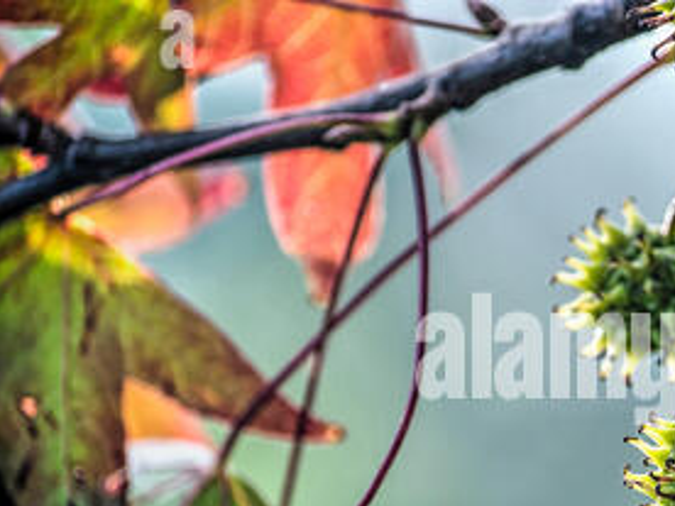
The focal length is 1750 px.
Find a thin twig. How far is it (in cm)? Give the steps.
Pixel: (407, 257)
Endpoints: (196, 492), (656, 62)
Apparent span = √((656 - 196)² + (492 - 62)²) = 630 px
Physical span ≈ 10.2 cm
Depth = focal length · physical span / apparent span = 1750 · 10.2 / 630 = 28.3 cm
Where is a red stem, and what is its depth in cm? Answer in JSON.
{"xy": [416, 355], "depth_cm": 24.7}
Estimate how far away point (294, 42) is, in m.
0.339
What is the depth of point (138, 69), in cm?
30.9
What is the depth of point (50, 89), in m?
0.287
